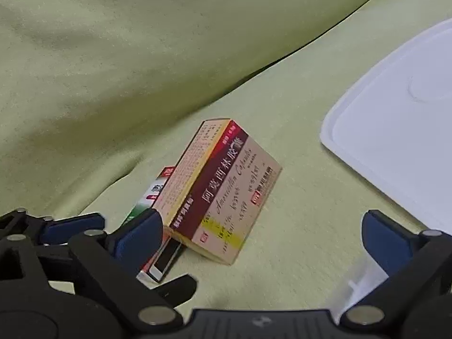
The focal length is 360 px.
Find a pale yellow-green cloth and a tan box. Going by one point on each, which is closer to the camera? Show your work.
Pale yellow-green cloth: at (69, 53), depth ≈ 41.7 cm
Tan box: at (214, 195), depth ≈ 26.2 cm
Comparison: 26.2 < 41.7
Answer: tan box
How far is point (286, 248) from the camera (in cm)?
24.5
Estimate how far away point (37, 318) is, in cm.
4.8
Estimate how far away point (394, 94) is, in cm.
29.8
